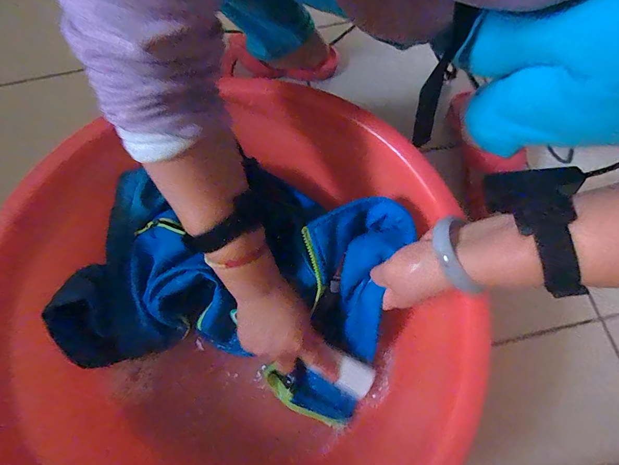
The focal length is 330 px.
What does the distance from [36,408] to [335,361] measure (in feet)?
1.092

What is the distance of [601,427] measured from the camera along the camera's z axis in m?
0.431

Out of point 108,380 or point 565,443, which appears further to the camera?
point 565,443

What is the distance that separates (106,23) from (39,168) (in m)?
0.247

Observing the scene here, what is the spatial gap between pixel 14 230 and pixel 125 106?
0.776ft

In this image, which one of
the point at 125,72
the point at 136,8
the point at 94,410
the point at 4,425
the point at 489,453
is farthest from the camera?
the point at 489,453

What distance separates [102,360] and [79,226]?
167 mm

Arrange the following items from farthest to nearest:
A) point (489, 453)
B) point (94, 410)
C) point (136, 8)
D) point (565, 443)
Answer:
point (489, 453) → point (565, 443) → point (94, 410) → point (136, 8)

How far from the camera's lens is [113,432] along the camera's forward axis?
1.271ft

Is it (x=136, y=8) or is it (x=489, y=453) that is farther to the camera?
(x=489, y=453)

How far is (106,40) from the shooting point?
0.192 m

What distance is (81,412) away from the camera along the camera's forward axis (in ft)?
1.247

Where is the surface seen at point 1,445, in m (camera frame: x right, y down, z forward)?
(-0.310, 0.215, 0.333)

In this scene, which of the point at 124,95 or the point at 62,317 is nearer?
the point at 124,95

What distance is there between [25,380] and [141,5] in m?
0.400

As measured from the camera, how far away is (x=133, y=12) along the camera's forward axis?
17.9cm

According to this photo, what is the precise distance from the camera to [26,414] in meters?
0.353

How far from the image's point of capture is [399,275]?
308 millimetres

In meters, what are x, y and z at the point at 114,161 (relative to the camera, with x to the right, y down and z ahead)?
(-0.232, -0.085, 0.395)

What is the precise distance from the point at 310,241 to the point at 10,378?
351 millimetres

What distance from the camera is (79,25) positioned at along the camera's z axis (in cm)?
19.3

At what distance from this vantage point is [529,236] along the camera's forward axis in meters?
0.241

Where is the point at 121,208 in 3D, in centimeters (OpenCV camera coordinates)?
(-24.1, -3.0, 42.3)
